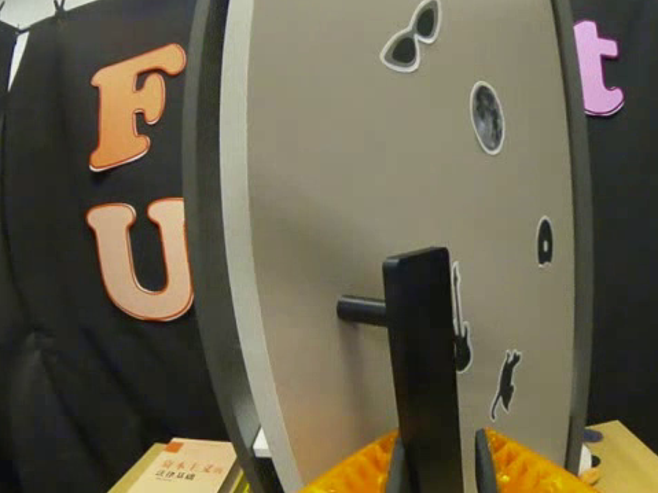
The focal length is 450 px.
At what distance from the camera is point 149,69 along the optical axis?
2.799 ft

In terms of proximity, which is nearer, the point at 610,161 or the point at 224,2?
the point at 224,2

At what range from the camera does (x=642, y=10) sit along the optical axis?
771mm

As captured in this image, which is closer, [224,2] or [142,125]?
[224,2]

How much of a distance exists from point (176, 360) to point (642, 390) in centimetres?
107.6

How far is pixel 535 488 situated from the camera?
0.09 meters

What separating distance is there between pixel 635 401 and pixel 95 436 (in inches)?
52.66

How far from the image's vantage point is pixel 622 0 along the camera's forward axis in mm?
781

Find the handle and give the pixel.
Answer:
(425, 379)

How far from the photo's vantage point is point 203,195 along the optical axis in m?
0.41

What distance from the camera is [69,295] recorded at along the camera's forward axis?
0.91 metres

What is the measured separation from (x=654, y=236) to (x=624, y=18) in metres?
0.63

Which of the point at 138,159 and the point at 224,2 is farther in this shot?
the point at 138,159

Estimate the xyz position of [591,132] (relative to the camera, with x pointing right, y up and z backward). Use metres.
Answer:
(0.563, 0.296, -0.839)

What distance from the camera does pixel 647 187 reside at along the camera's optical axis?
81.2cm

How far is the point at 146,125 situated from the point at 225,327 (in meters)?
0.63

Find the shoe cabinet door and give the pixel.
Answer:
(375,188)

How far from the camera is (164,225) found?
2.851ft

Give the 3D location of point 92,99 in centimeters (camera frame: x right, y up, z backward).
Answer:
(-56.4, 36.8, -87.9)
